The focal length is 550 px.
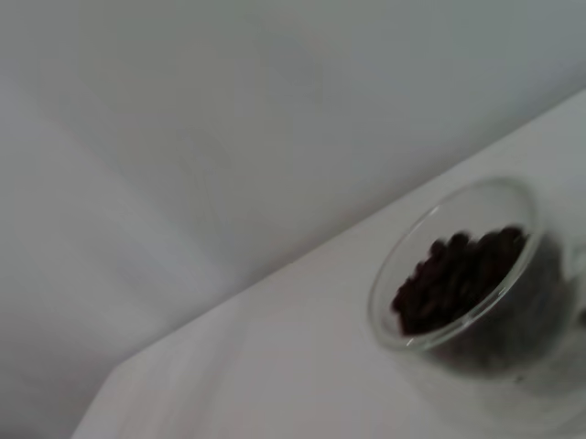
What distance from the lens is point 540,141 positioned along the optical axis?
1.308 ft

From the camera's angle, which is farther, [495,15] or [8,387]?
[8,387]

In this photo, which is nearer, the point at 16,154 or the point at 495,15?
the point at 495,15

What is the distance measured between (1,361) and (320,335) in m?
0.632

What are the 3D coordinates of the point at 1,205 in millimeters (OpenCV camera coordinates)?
(-329, -17, 618)

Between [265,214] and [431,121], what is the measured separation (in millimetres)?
190

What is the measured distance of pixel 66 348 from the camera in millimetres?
794

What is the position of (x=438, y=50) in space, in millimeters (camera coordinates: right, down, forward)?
(102, -125, 410)

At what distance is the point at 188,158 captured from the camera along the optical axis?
525mm

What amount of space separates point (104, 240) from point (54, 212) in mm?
60

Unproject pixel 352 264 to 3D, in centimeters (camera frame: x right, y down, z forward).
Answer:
(4.7, 3.9, 48.9)

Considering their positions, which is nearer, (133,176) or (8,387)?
(133,176)

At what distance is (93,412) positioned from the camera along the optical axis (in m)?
0.754

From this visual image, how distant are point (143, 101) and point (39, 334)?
0.450 metres

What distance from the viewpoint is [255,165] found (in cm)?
51.4

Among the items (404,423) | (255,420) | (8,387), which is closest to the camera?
(404,423)

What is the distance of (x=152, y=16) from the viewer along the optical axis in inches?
17.15

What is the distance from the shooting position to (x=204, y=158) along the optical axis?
520 mm

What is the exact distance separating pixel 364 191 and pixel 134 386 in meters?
0.407

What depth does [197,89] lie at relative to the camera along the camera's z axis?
0.472 meters

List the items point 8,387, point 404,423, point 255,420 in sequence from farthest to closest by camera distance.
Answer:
point 8,387 > point 255,420 > point 404,423

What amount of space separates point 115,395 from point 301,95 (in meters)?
0.496

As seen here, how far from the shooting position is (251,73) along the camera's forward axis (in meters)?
0.452
